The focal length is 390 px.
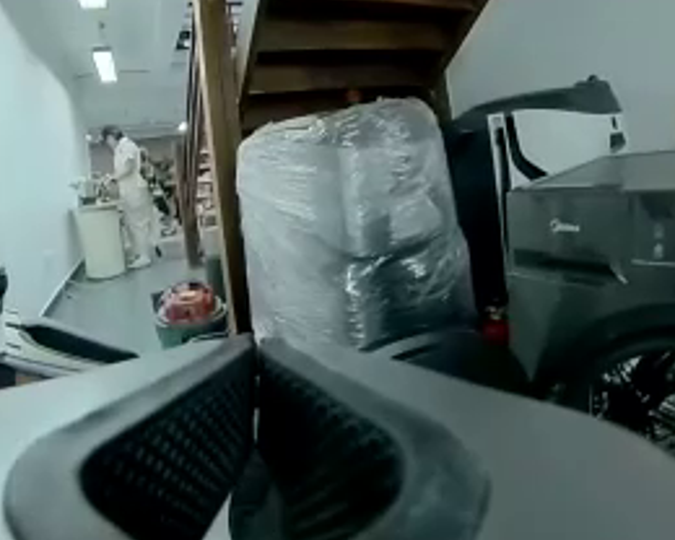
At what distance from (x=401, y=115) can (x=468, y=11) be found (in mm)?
1208

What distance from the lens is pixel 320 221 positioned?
1.072 meters

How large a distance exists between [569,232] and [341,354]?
1.863 feet

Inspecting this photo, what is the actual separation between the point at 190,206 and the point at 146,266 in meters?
1.031

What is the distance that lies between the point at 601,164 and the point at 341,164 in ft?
2.003

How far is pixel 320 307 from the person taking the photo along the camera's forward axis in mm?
1128

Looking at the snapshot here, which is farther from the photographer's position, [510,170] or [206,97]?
[206,97]

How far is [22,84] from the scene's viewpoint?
1891 millimetres

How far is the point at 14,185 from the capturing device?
5.969ft

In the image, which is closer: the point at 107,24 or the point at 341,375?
the point at 341,375

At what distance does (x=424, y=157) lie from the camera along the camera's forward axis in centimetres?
110.5

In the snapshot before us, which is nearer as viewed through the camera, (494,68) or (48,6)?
(494,68)

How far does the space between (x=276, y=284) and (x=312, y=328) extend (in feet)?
0.625

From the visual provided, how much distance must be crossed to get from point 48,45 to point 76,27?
1.045 feet

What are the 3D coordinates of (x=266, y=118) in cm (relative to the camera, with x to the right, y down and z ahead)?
(-34.6, -74.3, 182.2)

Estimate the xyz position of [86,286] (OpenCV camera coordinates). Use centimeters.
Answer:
(-209.2, 25.2, 300.7)

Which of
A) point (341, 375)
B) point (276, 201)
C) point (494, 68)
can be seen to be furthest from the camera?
point (494, 68)

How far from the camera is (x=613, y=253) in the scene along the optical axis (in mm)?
512

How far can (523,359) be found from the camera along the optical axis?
68.9 centimetres

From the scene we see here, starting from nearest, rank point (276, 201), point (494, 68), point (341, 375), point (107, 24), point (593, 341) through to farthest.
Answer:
point (341, 375), point (593, 341), point (276, 201), point (494, 68), point (107, 24)

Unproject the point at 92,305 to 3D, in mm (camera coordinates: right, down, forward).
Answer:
(-1776, 351, 2641)

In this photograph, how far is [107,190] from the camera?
11.546ft

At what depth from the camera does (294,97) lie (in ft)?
6.098
